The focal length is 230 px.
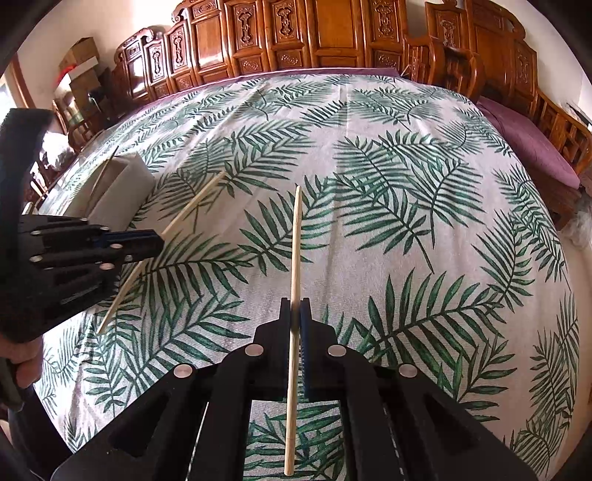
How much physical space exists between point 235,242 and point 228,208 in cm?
4.2

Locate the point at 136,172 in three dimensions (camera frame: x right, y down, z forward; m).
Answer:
(-0.195, -0.095, 0.220)

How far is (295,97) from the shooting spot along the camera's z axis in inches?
13.85

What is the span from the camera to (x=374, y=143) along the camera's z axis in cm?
23.9

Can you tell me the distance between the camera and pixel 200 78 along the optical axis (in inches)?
39.89

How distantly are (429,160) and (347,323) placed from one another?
0.674ft

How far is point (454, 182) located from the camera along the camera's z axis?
192mm

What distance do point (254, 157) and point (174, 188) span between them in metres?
0.105

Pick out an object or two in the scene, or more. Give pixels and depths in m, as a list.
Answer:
- leaf-print bench (407, 222): 0.173 m

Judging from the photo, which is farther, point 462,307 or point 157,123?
point 157,123

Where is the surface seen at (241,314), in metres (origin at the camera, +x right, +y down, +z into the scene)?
(-0.037, 0.045, 0.151)

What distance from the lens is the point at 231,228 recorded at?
0.641 feet

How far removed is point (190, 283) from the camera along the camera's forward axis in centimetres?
17.0

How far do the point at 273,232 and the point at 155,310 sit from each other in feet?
0.396

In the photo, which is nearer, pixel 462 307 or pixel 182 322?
pixel 462 307

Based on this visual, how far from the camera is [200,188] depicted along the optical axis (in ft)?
0.768

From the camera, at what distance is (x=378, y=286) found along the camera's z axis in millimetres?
149

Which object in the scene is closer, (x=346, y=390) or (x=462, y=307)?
(x=346, y=390)
